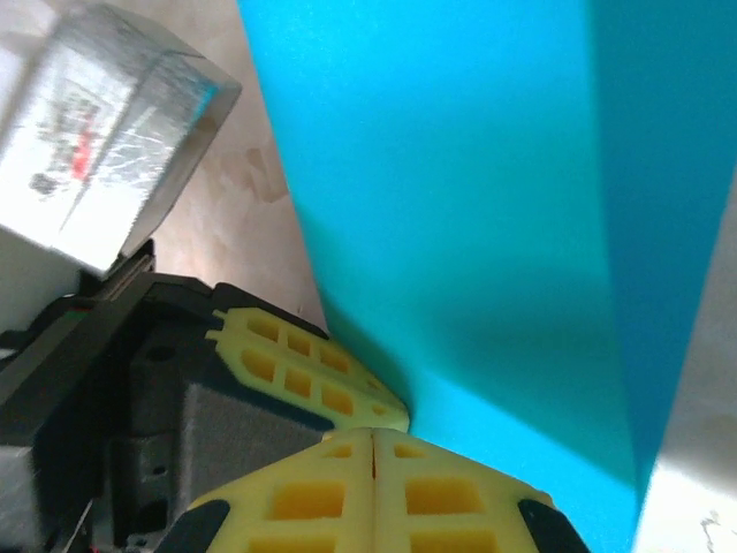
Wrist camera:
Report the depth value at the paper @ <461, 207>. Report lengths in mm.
approximately 107 mm
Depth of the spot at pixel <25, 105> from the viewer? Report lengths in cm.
approximately 7.4 cm
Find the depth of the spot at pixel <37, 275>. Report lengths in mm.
approximately 112 mm
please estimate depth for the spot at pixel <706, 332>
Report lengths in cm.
approximately 8.6 cm
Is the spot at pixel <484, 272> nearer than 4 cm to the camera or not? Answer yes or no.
no
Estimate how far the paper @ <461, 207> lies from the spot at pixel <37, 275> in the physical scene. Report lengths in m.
approximately 0.106 m
